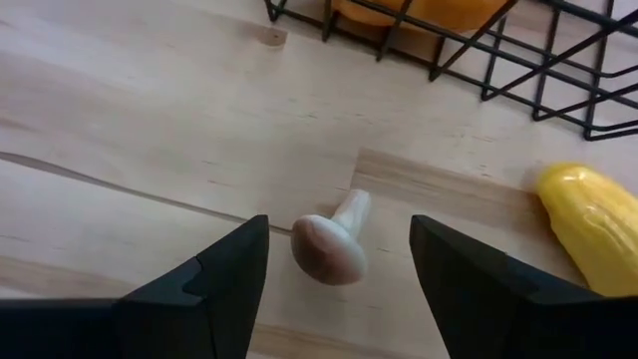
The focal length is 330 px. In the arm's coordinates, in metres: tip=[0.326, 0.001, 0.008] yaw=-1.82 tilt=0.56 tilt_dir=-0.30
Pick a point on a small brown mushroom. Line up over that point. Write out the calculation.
Small brown mushroom: pixel (329, 245)
Going straight down, the gripper lands at: (348, 232)
Error right in the image ≈ -0.006 m
Error up in the image ≈ -0.005 m
Image right, in the arm's axes = (cos(yaw), sin(yaw)) = (cos(-1.82), sin(-1.82)) = (-0.247, -0.969)
Image up, in the arm's axes = (-sin(yaw), cos(yaw)) = (0.969, -0.247)
Move = error right × image right + error up × image up = -0.006 × (-0.247, -0.969) + (-0.005) × (0.969, -0.247) = (-0.003, 0.007) m
New position = tip + move = (0.326, 0.001) + (-0.003, 0.007) = (0.323, 0.008) m
Distance to move = √((-0.003)² + 0.007²) = 0.008 m
Already lined up (within 0.02 m)? 0.008 < 0.02, so yes
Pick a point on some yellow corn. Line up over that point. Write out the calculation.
Yellow corn: pixel (596, 224)
Going straight down, the gripper lands at: (348, 232)
Error right in the image ≈ 0.092 m
Error up in the image ≈ 0.003 m
Image right, in the arm's axes = (cos(yaw), sin(yaw)) = (cos(-1.82), sin(-1.82)) = (-0.247, -0.969)
Image up, in the arm's axes = (-sin(yaw), cos(yaw)) = (0.969, -0.247)
Move = error right × image right + error up × image up = 0.092 × (-0.247, -0.969) + 0.003 × (0.969, -0.247) = (-0.020, -0.090) m
New position = tip + move = (0.326, 0.001) + (-0.020, -0.090) = (0.306, -0.089) m
Distance to move = √((-0.020)² + (-0.090)²) = 0.092 m
Already lined up (within 0.02 m)? 0.092 ≥ 0.02, so no
